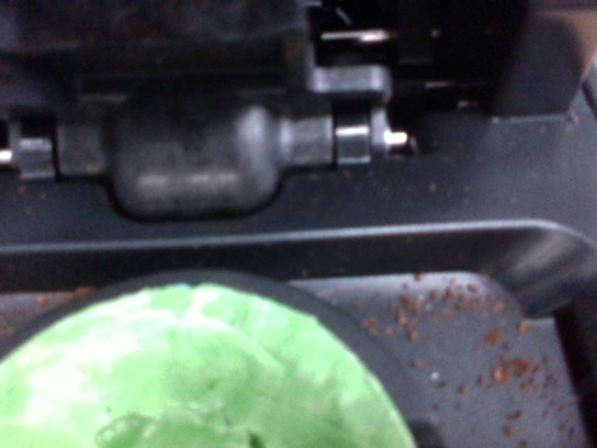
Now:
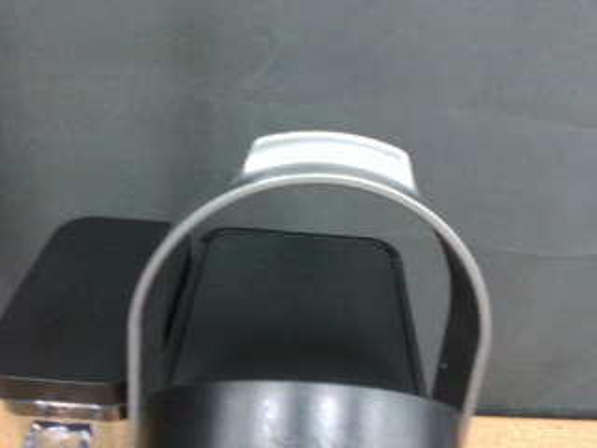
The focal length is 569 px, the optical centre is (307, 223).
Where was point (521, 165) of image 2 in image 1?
out of view
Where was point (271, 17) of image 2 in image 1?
out of view
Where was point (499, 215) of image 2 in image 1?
out of view
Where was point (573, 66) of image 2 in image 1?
out of view
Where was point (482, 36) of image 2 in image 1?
out of view
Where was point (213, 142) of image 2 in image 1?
out of view
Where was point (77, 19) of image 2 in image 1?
out of view
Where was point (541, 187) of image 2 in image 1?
out of view
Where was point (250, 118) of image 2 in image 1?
out of view
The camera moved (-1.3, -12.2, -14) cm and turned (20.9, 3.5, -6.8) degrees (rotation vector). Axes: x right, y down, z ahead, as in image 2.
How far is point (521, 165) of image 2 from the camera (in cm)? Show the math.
Same point in image 1: out of view, so can't triangulate
Depth ≈ 50.2 cm
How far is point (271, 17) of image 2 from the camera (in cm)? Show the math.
Same point in image 1: out of view, so can't triangulate
Depth ≈ 41.8 cm
